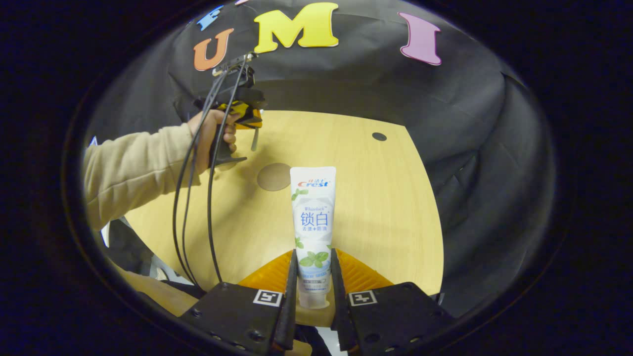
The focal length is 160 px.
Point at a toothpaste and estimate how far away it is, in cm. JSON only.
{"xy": [313, 217], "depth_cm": 11.6}
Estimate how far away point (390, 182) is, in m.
0.38
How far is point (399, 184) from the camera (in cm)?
37.3
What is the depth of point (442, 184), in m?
0.65
